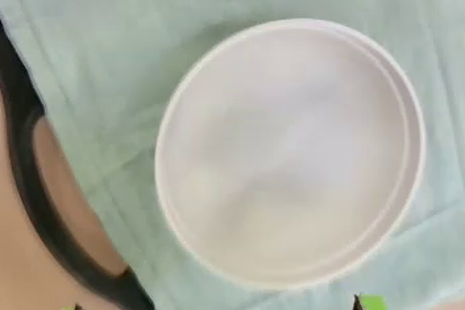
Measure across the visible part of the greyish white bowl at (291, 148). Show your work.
Real span ≈ 11.2 cm
Edge pixels: (197, 62), (379, 245)
Apparent span = √((379 - 197)² + (245 - 62)²) = 258 px
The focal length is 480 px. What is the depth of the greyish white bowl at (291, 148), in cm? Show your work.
Distance from the camera = focal length × real span / apparent span = 480 × 11.2 / 258 = 20.8 cm
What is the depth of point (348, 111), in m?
0.217
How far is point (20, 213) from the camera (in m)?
0.219
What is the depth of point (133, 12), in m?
0.196
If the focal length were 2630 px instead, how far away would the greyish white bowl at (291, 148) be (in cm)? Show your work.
Distance from the camera = focal length × real span / apparent span = 2630 × 11.2 / 258 = 114.2 cm
